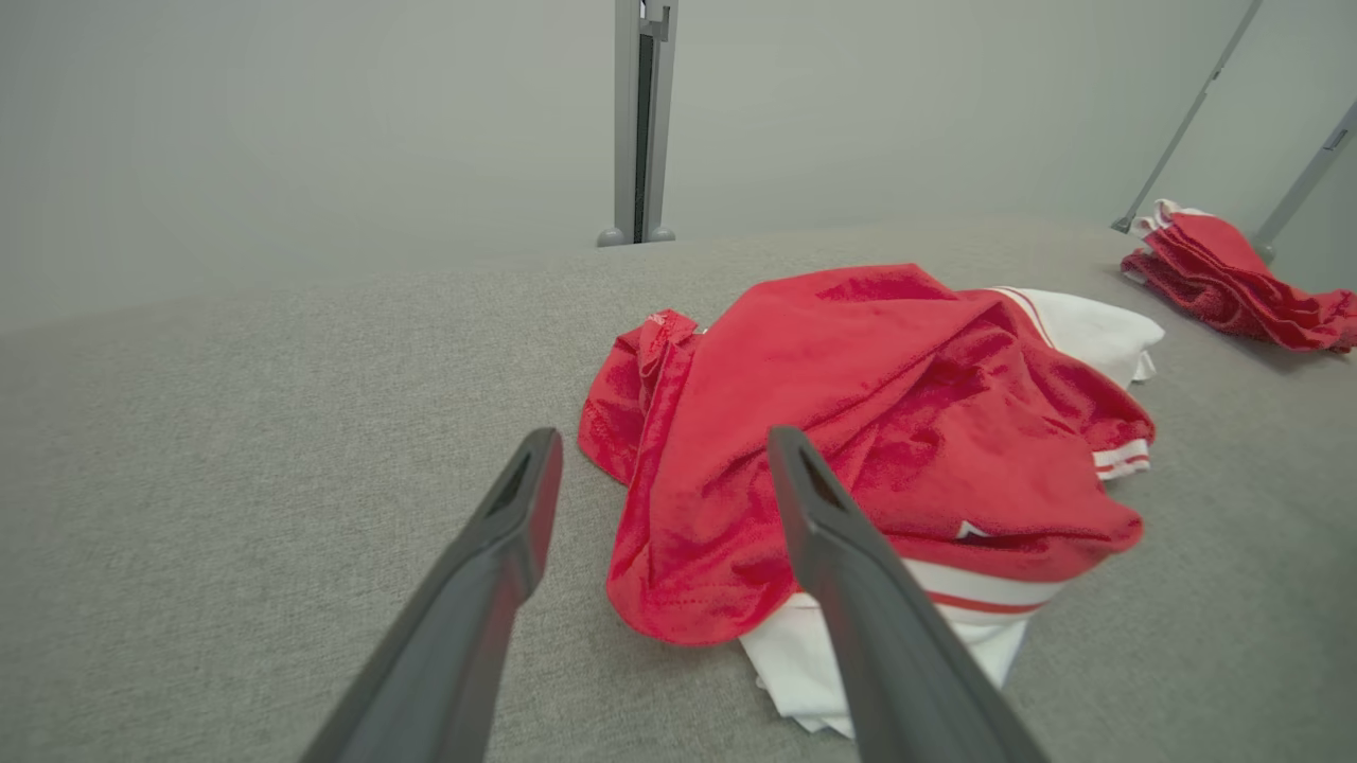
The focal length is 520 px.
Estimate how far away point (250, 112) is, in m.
0.52
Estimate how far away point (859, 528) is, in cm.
7.9
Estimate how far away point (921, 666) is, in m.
0.06
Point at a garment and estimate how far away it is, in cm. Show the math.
Position in the image: (848, 425)
Edges: (595, 464), (1142, 533)
Size in the image = sqrt((1142 - 595)^2 + (533 - 464)^2) = 551 px
Actual size: about 20.3 cm
Distance = focal length * actual size / size in the image = 520 * 20.3 / 551 = 19.2 cm
